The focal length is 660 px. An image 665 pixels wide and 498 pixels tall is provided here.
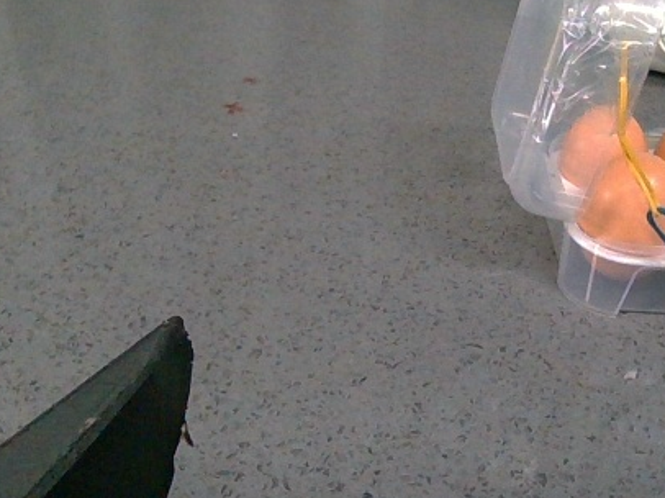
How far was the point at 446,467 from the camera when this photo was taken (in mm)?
209

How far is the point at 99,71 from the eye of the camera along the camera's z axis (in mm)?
494

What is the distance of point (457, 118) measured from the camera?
0.426 metres

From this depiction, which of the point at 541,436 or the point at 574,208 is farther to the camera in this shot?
the point at 574,208

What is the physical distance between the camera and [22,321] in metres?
0.271

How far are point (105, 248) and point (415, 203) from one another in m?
0.151

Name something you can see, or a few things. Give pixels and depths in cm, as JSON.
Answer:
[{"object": "box", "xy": [647, 274], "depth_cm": 24.8}]

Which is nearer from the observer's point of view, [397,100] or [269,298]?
[269,298]

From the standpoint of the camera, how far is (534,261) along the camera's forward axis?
0.296 m

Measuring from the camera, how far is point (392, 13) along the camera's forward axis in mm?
633

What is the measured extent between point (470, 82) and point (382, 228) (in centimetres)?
21.1

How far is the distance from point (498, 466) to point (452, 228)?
136 mm

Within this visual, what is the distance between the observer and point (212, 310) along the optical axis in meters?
0.274

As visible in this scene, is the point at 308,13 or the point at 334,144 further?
the point at 308,13

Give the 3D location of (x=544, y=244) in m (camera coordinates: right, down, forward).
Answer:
(0.102, -0.002, 0.306)

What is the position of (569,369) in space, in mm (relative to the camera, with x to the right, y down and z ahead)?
(89, 45, 241)

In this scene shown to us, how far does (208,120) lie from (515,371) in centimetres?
26.6

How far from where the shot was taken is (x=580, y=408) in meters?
0.226
